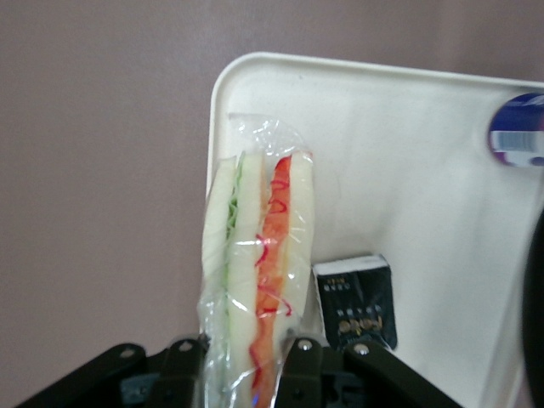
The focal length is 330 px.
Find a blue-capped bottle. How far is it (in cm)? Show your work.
Pixel: (518, 127)
Opposite edges: (515, 98), (515, 166)
Apparent span = 166 - 98 = 68 px
Real span ~ 4.5 cm
Distance = focal length * real span / apparent span = 330 * 4.5 / 68 = 21.8 cm
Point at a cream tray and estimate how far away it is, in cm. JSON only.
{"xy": [399, 161], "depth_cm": 23.7}
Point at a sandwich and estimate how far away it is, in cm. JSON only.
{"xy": [259, 246], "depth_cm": 13.7}
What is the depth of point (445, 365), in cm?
27.4
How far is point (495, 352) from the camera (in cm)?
27.2
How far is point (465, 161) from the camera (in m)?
0.238
